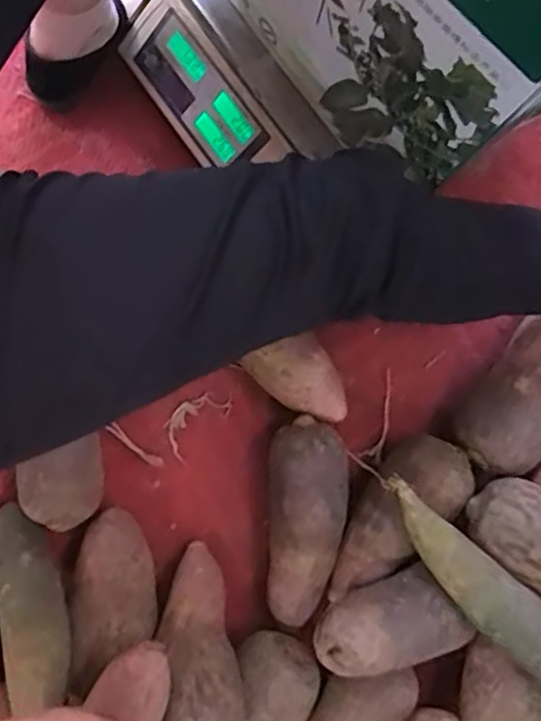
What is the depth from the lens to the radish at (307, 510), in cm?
63.8
